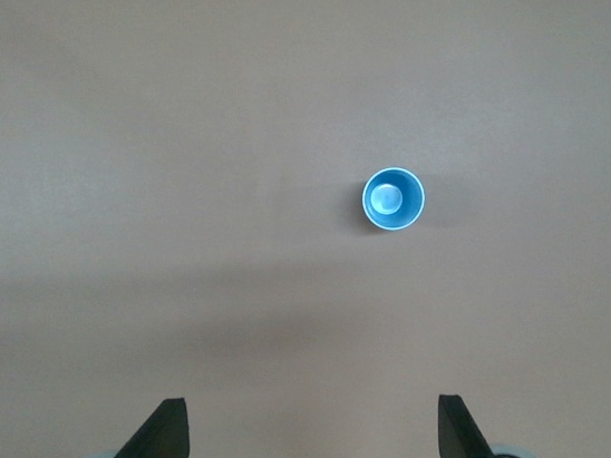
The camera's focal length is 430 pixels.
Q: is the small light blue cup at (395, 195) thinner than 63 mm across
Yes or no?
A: no
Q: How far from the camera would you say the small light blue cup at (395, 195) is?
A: approx. 24.8 in
